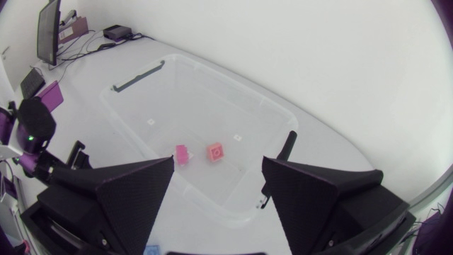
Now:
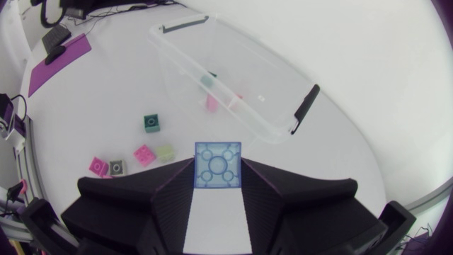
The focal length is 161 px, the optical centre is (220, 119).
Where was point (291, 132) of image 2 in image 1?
[262, 206]
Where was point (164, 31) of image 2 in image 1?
[117, 90]
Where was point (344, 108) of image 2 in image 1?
[331, 123]
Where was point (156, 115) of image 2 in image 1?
hidden
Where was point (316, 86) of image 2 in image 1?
[291, 133]
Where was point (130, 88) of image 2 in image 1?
[102, 145]
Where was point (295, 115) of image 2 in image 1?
[262, 191]
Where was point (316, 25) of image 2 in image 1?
[289, 41]
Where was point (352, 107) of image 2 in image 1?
[340, 120]
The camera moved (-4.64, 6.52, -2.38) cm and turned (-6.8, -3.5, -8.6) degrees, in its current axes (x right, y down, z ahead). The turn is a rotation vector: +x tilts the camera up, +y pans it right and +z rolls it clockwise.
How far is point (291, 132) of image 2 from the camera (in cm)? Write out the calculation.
Match in image 1: (262, 206)
Lens distortion: too large to triangulate
Depth by eye ~ 17.9 cm
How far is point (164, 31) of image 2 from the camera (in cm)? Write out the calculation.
Match in image 1: (117, 90)
Lens distortion: too large to triangulate
Depth by eye ~ 26.1 cm
